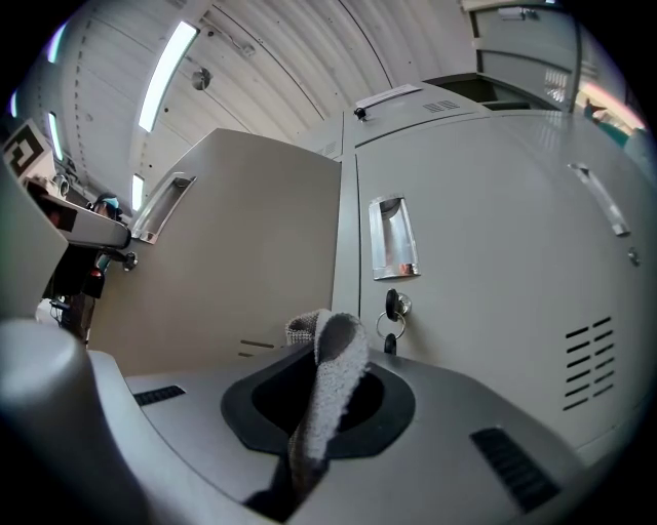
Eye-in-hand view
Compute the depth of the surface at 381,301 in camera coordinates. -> Approximately 12.7 centimeters.
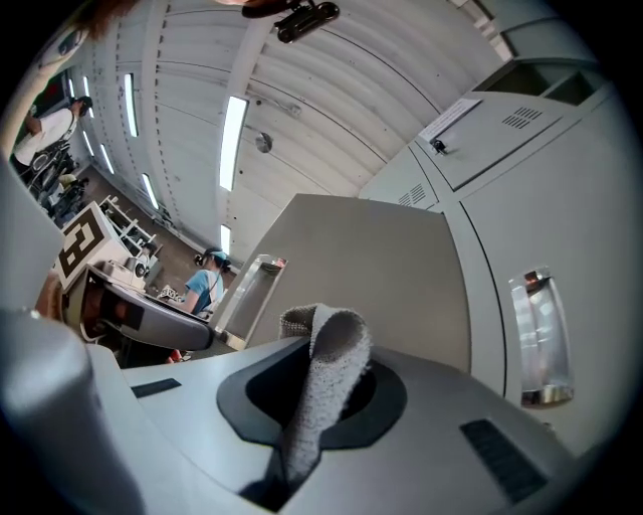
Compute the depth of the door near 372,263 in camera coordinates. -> Approximately 15.7 centimeters.
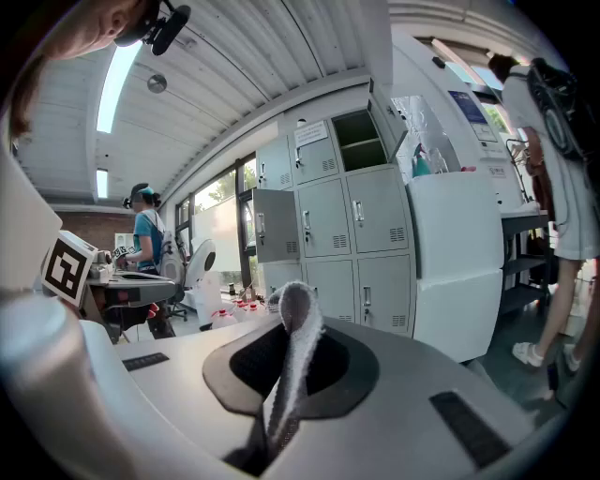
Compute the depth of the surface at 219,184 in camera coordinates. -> Approximately 244.2 centimeters.
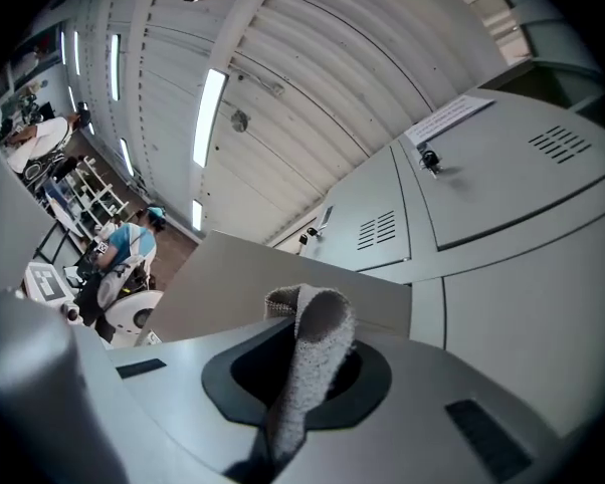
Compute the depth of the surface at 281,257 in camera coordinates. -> Approximately 15.3 centimeters.
